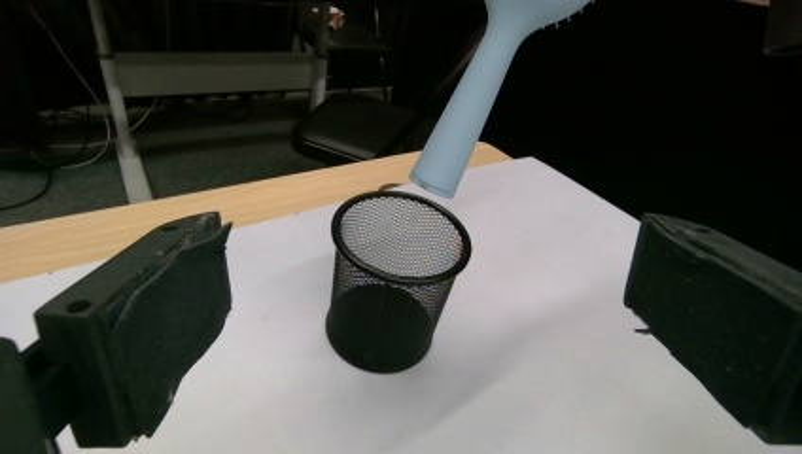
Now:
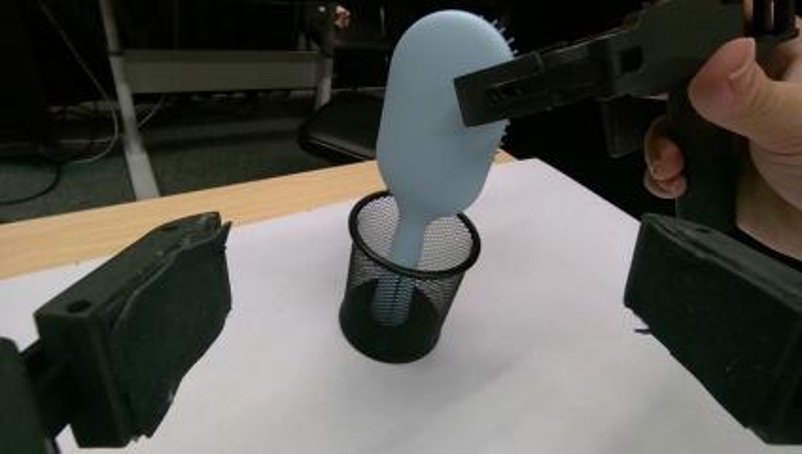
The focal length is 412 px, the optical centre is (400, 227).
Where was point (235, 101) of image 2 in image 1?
[229, 103]
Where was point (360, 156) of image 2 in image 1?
[353, 157]
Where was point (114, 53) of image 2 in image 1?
[104, 57]
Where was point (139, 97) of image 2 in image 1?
[131, 101]
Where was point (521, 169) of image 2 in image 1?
[516, 168]
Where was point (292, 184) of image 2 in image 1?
[280, 187]
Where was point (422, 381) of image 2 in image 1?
[413, 391]
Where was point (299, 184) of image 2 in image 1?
[288, 187]
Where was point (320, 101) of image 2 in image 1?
[314, 102]
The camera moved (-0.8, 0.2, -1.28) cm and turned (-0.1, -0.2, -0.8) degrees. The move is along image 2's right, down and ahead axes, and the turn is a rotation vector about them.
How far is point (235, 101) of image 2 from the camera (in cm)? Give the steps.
In image 1: (229, 103)
Lens distortion: small
Without the rotation = (229, 103) rotated by (0.1, 0.2, 0.8) degrees = (232, 100)
Parallax in x = 232 - 235 = -3 px, too small to triangulate
Estimated depth ~ 205.8 cm
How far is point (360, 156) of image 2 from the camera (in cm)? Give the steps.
In image 1: (353, 157)
Lens distortion: small
Without the rotation = (353, 157) rotated by (0.1, 0.2, 0.8) degrees = (355, 156)
Parallax in x = 355 - 360 = -5 px, too small to triangulate
Estimated depth ~ 103.6 cm
